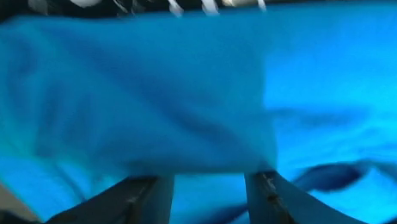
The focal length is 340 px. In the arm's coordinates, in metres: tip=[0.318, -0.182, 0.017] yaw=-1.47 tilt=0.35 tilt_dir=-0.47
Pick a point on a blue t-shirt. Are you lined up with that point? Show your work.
Blue t-shirt: at (195, 78)
Going straight down, the gripper lands at: (208, 159)
Gap right in the picture ~ -0.005 m
Gap up in the picture ~ 0.041 m
Picture right, in the arm's axes = (cos(yaw), sin(yaw)) = (cos(-1.47), sin(-1.47)) = (0.101, -0.995)
Picture up, in the arm's axes = (-sin(yaw), cos(yaw)) = (0.995, 0.101)
Move = gap right * picture right + gap up * picture up = -0.005 * (0.101, -0.995) + 0.041 * (0.995, 0.101) = (0.040, 0.009) m
Goal = tip + move = (0.318, -0.182) + (0.040, 0.009) = (0.358, -0.173) m
Length of the move = sqrt(0.040**2 + 0.009**2) = 0.041 m
Lined up (within 0.02 m)? 0.041 >= 0.02, so no
